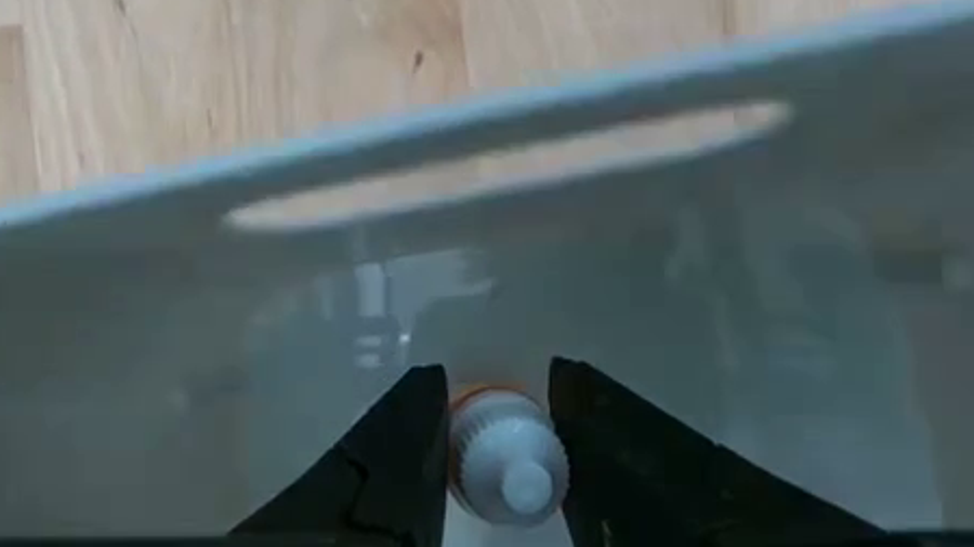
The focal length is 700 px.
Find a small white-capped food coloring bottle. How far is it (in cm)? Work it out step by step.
Pixel: (503, 468)
Edges: (508, 390), (508, 526)
Size in pixels = 526 - 390 = 136 px
True size ≈ 1.7 cm
Depth = focal length × true size / size in pixels = 700 × 1.7 / 136 = 8.8 cm
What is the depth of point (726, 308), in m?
0.123
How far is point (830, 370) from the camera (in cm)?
12.1
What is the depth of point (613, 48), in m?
0.123
